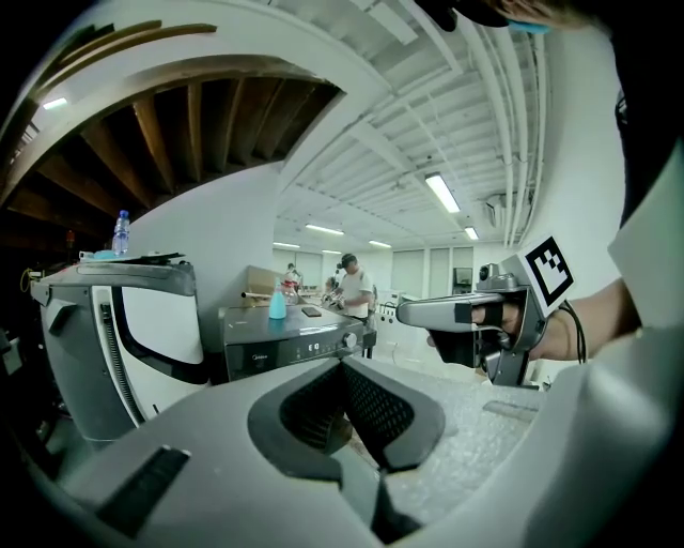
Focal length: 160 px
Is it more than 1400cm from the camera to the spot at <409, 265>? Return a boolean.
false
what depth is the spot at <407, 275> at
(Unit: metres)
5.57m
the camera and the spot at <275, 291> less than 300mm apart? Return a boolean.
false
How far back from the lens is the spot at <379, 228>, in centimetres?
459cm
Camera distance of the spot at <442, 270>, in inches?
198in
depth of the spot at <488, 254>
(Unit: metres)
3.95m
